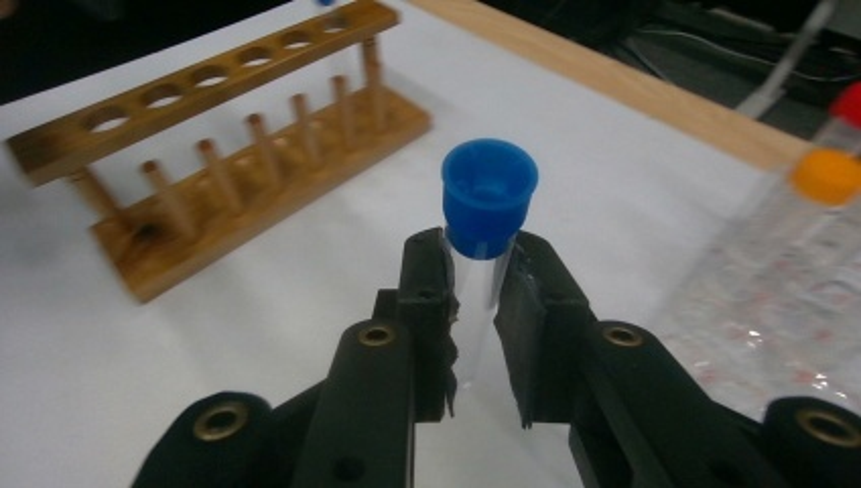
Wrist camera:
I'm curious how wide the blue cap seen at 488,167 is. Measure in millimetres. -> 12 mm.
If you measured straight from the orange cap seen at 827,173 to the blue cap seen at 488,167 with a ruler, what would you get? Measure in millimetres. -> 164 mm.
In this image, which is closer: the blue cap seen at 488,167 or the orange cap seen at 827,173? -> The blue cap.
